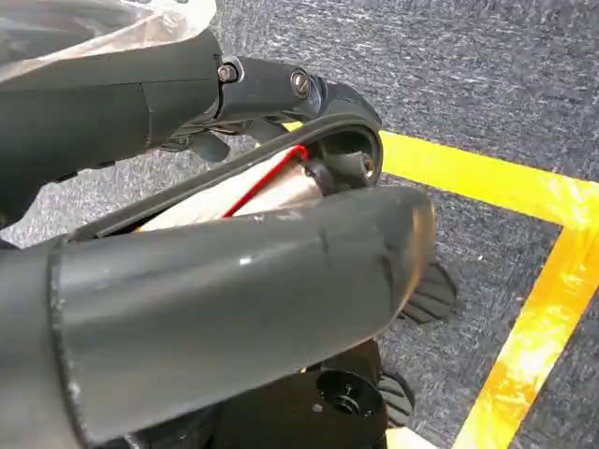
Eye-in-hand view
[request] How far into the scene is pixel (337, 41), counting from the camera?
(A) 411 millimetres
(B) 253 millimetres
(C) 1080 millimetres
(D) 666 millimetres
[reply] (D) 666 millimetres
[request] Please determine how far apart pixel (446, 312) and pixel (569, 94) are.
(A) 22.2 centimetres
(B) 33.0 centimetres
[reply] (B) 33.0 centimetres
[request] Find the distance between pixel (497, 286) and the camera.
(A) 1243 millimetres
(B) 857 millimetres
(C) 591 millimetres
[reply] (C) 591 millimetres
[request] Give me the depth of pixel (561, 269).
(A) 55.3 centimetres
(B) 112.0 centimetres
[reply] (A) 55.3 centimetres
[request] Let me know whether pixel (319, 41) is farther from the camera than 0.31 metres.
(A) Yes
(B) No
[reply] (A) Yes
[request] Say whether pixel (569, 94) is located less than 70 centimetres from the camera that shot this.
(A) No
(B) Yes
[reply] (B) Yes
